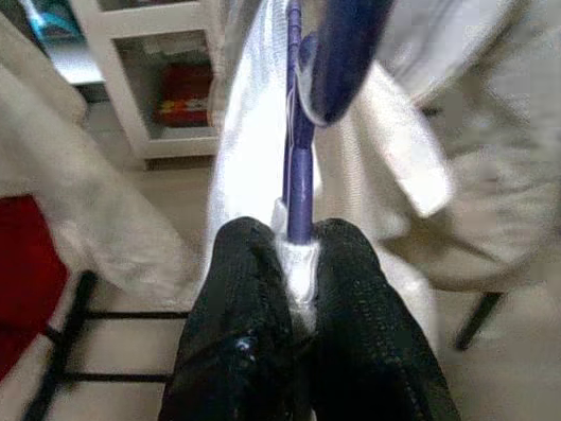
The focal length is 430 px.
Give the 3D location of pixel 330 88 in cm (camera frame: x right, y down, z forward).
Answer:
(0.7, -1.8, 6.3)

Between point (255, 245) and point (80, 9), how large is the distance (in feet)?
3.58

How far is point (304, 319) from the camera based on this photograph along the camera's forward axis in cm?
7.6

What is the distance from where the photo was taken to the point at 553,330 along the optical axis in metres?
0.88

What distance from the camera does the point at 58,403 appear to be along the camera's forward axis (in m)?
0.85

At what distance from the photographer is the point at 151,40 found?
1055 mm

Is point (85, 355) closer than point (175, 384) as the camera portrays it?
No

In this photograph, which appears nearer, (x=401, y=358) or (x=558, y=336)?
(x=401, y=358)

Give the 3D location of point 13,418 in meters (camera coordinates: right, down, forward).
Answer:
(-0.538, 0.418, 0.839)

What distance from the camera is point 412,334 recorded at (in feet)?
0.20

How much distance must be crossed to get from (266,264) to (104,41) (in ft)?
3.66

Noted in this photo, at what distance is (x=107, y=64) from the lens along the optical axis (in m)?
1.06

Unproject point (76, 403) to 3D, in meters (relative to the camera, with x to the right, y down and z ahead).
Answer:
(-0.410, 0.389, 0.845)

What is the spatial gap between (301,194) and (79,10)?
1.08m

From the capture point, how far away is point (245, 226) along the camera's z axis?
81 millimetres

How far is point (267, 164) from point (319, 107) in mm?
52

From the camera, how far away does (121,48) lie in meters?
1.05

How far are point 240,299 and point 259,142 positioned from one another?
0.07 m

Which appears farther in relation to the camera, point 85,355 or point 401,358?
point 85,355

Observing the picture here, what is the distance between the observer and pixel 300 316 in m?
0.08

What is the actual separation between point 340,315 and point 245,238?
2.2cm
